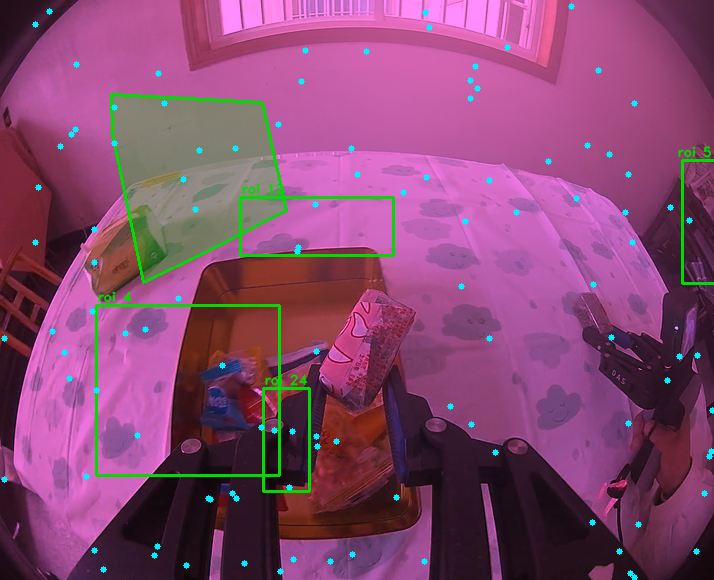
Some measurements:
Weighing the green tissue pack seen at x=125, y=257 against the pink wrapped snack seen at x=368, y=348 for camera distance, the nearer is the pink wrapped snack.
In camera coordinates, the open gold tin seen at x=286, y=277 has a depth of 0.27 metres.
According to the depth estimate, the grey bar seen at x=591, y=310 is 0.24 metres from the camera.
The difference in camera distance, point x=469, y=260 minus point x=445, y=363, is 0.07 metres.
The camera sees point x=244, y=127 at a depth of 0.93 metres.
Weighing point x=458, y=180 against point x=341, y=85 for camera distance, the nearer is point x=458, y=180.
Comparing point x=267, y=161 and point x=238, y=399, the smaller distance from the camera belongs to point x=238, y=399.
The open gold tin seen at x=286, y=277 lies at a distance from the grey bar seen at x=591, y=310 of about 0.36 metres.
